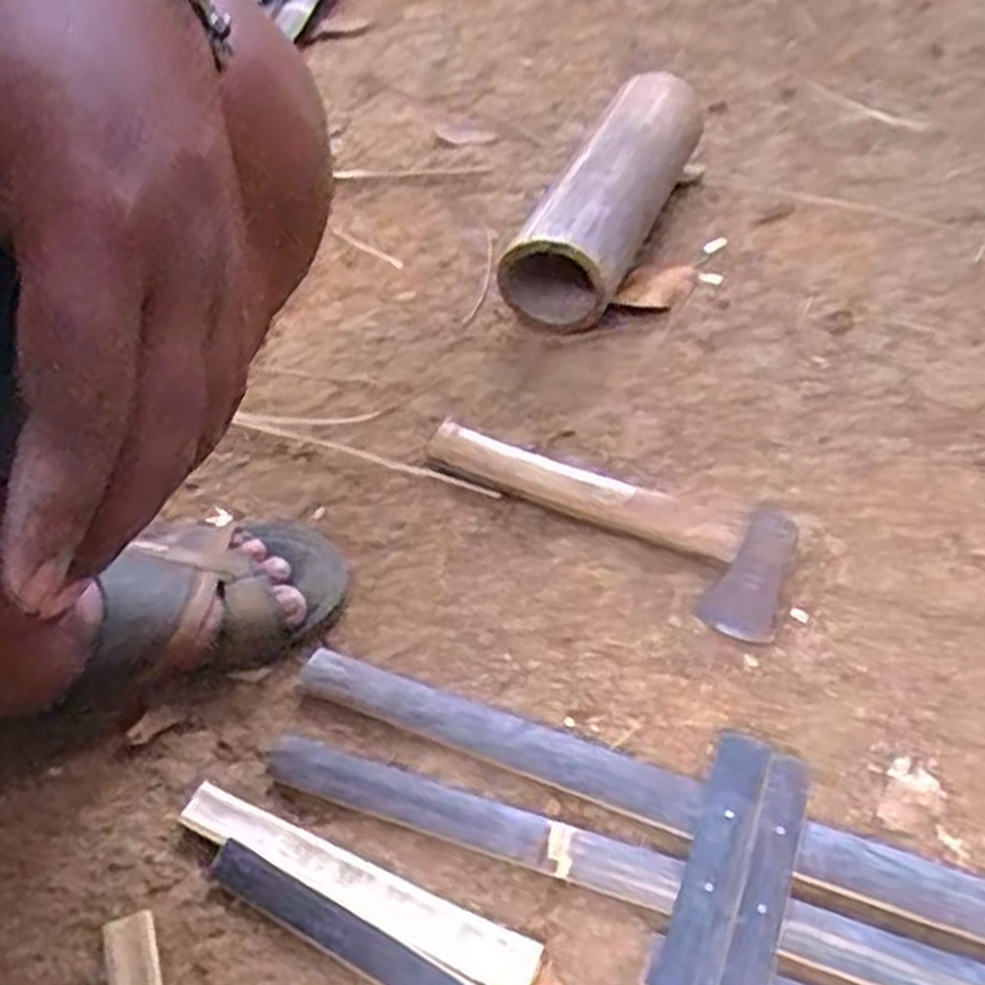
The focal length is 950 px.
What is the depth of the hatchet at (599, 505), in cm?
67.9
